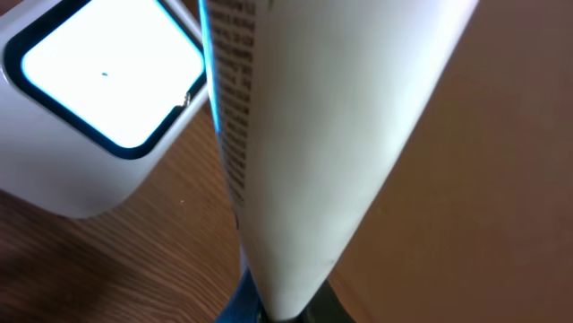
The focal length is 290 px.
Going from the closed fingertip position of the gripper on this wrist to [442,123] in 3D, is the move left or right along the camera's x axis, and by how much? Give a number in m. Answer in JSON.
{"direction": "right", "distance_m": 0.138}

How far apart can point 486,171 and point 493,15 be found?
0.486 feet

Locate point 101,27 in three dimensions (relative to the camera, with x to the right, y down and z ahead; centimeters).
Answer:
(-9.0, -6.6, 14.2)

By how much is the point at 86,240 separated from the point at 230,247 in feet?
0.426

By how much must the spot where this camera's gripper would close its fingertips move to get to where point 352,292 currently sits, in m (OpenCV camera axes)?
(0.117, 0.189, 0.397)

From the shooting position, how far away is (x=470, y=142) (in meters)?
0.257

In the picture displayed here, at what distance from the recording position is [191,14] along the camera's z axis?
0.585 ft

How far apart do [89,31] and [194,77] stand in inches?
2.25

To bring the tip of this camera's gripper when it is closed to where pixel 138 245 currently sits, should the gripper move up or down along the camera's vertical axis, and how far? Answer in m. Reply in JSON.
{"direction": "down", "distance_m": 0.028}

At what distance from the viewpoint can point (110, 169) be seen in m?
0.151

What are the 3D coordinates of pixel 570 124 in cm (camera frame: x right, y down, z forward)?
(22.2, -2.8, 22.3)

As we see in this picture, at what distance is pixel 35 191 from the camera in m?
0.155

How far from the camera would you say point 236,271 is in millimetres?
287

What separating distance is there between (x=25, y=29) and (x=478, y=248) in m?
0.452

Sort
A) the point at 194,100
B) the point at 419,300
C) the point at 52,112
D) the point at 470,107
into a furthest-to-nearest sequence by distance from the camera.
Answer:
1. the point at 419,300
2. the point at 470,107
3. the point at 194,100
4. the point at 52,112

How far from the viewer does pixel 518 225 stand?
0.312 m

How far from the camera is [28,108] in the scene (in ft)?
0.411

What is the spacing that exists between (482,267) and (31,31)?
1.616 feet

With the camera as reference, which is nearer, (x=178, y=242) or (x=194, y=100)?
(x=194, y=100)

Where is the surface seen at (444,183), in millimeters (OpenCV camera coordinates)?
(166, 24, 298)

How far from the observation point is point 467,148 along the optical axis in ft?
0.858

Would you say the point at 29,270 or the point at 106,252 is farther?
the point at 106,252

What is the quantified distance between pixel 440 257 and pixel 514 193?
0.146 m

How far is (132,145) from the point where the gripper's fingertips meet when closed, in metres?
0.111

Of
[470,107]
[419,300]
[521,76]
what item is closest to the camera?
[521,76]

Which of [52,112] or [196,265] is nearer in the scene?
[52,112]

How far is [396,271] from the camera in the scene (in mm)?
438
